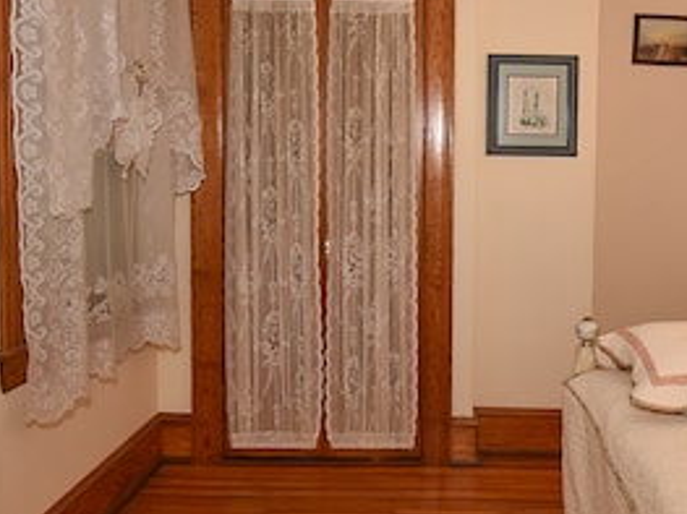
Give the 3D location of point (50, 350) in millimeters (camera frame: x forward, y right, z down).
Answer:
(2827, -794, 262)

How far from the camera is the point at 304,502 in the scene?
12.6ft

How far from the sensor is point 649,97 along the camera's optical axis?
4.65 m

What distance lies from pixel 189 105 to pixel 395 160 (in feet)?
2.83

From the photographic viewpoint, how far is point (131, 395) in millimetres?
4019

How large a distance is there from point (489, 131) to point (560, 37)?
1.61 ft

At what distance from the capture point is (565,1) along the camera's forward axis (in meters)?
4.23

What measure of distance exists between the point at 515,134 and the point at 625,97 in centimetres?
73

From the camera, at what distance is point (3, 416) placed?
9.13 feet

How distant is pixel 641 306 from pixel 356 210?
151 centimetres

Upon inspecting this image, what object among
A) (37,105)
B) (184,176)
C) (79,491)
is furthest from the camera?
(184,176)

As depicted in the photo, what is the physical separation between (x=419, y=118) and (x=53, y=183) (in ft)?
6.07

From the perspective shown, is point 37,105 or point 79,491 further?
point 79,491

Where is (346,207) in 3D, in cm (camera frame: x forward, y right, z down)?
(427, 2, -21)

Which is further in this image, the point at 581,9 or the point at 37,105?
the point at 581,9

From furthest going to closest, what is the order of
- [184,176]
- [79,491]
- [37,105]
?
[184,176] > [79,491] > [37,105]

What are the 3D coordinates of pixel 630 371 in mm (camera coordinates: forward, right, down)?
(2758, 814, 325)

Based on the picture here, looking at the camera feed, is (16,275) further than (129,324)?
No

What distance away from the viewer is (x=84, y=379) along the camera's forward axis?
2971 millimetres

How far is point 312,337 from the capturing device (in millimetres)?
4293

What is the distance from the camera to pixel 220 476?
4200 mm

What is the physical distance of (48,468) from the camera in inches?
123

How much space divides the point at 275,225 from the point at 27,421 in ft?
5.30
